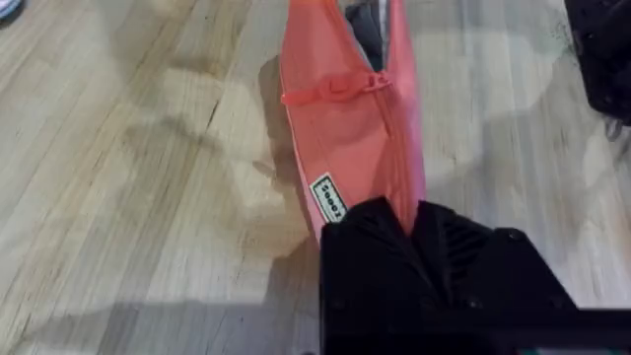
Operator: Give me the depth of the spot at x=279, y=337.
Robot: 22.7 centimetres
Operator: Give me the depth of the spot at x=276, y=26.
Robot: 33.6 centimetres
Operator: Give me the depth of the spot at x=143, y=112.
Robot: 26.8 centimetres
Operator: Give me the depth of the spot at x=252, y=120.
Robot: 28.8 centimetres
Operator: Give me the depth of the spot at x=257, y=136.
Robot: 28.3 centimetres
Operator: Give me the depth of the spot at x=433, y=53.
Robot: 37.4 centimetres
